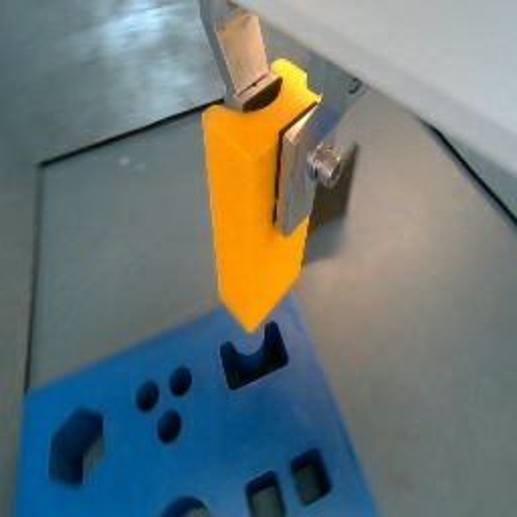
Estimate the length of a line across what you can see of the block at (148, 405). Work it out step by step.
Actual span ≈ 24.0 cm
Edges: (25, 405), (334, 405)
Apparent span = 334 − 25 = 309 px
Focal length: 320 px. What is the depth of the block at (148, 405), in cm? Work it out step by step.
Depth = focal length × actual span ÷ apparent span = 320 × 24.0 ÷ 309 = 24.9 cm
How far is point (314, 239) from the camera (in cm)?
36.8
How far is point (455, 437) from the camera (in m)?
0.265
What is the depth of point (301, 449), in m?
0.222
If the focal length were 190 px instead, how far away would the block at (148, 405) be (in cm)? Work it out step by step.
Depth = focal length × actual span ÷ apparent span = 190 × 24.0 ÷ 309 = 14.8 cm
